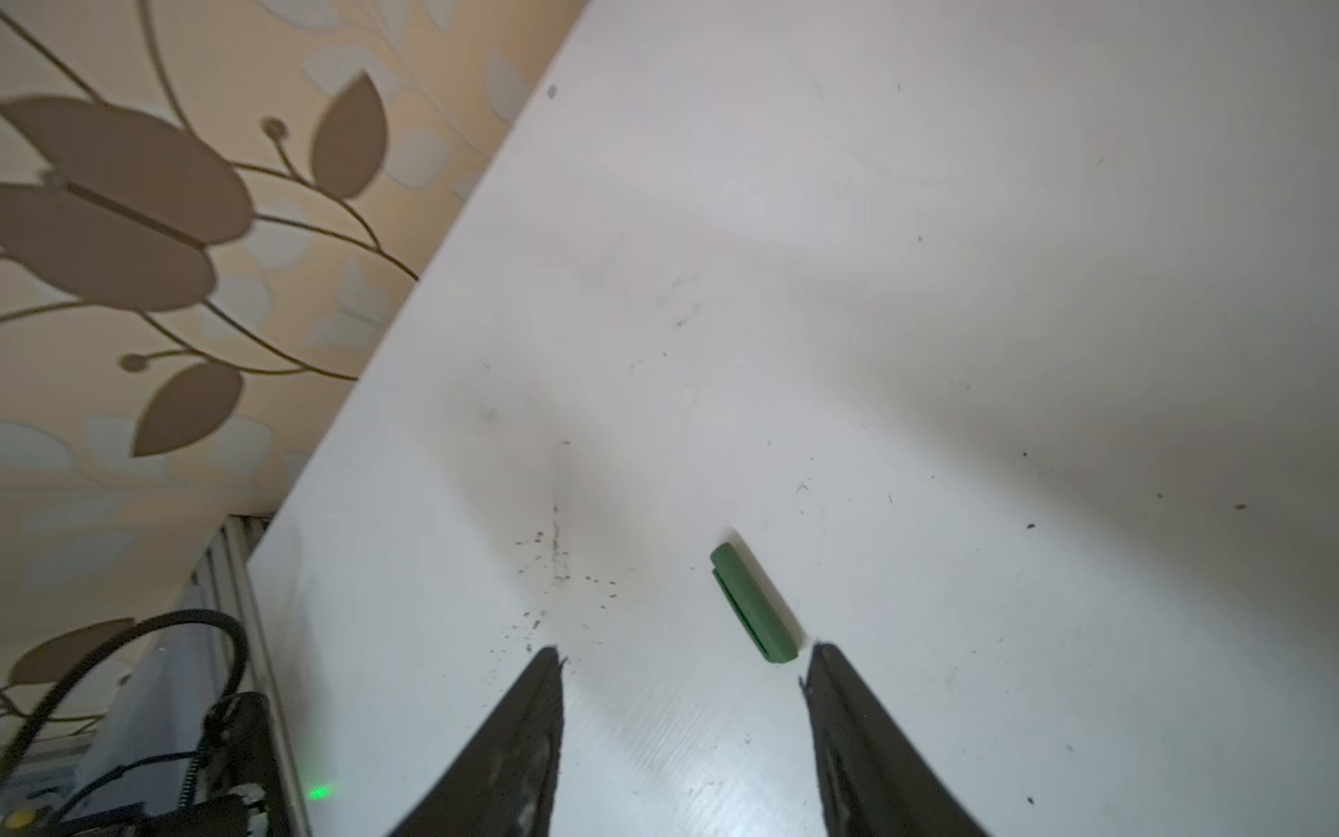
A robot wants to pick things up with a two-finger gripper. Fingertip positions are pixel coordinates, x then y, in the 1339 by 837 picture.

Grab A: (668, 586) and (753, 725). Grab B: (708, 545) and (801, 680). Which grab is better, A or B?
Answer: B

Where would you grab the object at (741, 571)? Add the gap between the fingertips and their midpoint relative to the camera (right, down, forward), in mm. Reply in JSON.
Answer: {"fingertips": [[723, 631], [782, 578]], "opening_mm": 39, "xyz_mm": [33, 92, 231]}

